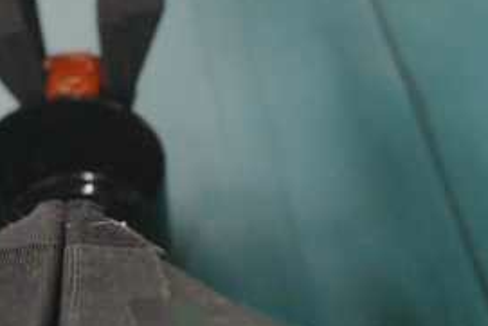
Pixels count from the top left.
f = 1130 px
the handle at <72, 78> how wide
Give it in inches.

It's about 0.9 inches across.

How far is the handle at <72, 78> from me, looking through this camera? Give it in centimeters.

Estimated at 42.5 centimeters.

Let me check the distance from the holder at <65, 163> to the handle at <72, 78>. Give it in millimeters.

~33 millimeters

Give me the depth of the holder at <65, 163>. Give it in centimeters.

It's roughly 43.4 centimeters from the lens.

